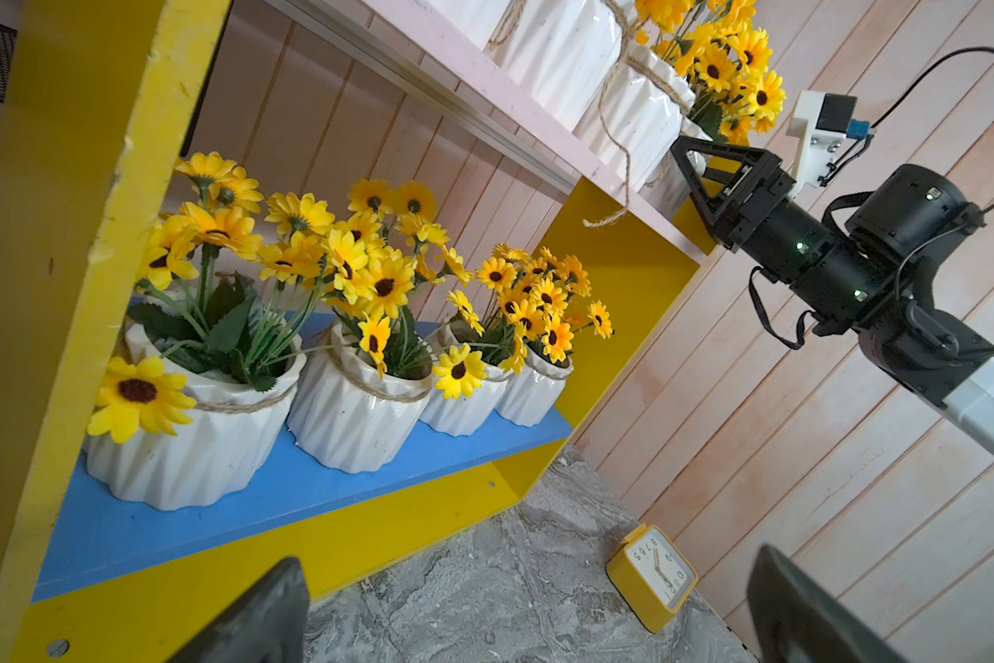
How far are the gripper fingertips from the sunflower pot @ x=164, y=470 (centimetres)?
Something like 22.4cm.
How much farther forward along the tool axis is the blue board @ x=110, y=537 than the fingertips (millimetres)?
I'd say 84mm.
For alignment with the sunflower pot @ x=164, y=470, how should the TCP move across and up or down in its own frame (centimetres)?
You'd move 18.2cm left and 7.8cm down.
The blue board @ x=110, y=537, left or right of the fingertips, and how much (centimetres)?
From here, 20.0cm left.
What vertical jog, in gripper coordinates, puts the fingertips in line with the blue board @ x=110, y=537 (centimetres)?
Move the gripper 9.7cm down.
